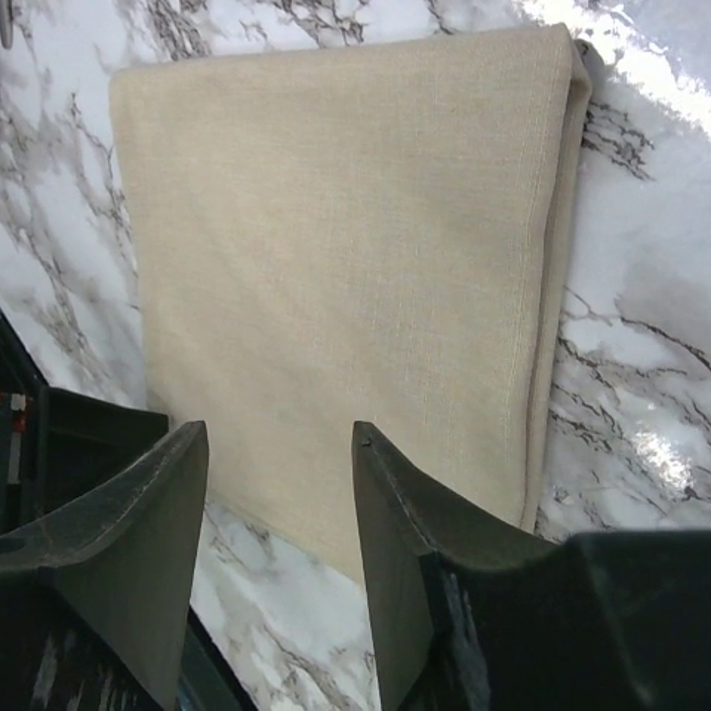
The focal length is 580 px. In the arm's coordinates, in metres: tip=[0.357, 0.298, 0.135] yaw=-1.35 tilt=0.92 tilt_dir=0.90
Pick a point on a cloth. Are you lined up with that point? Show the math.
Cloth: pixel (351, 214)
Spot straight below the gripper: (467, 361)
Error right in the picture ≈ -0.056 m
Error up in the picture ≈ 0.059 m
Picture right, in the arm's axes = (cos(yaw), sin(yaw)) = (cos(-1.35), sin(-1.35)) = (0.219, -0.976)
Picture up, in the arm's axes = (-sin(yaw), cos(yaw)) = (0.976, 0.219)
Move = error right * picture right + error up * picture up = -0.056 * (0.219, -0.976) + 0.059 * (0.976, 0.219) = (0.045, 0.068) m
Goal = tip + move = (0.357, 0.298) + (0.045, 0.068) = (0.402, 0.366) m
Distance to move = sqrt(0.045^2 + 0.068^2) = 0.082 m
Lined up (within 0.02 m)? 0.082 >= 0.02, so no
